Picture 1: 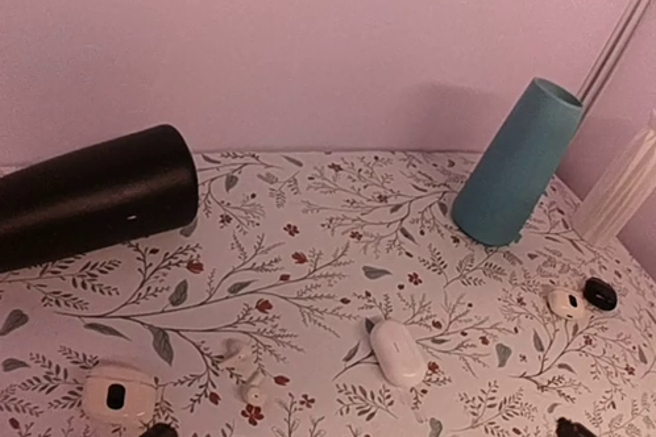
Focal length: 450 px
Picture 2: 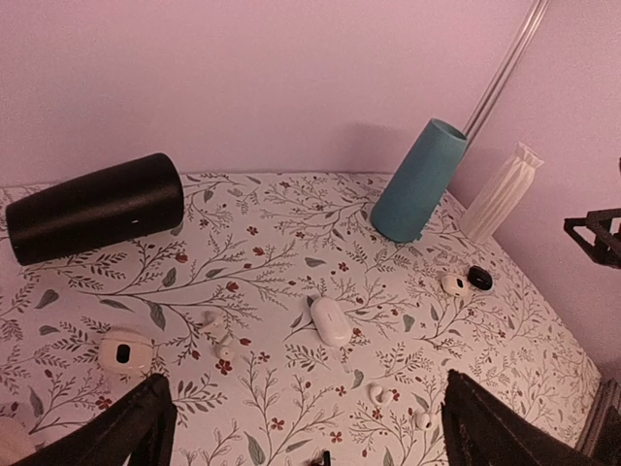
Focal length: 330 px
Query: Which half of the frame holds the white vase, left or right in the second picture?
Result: right
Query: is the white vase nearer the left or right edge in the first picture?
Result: right
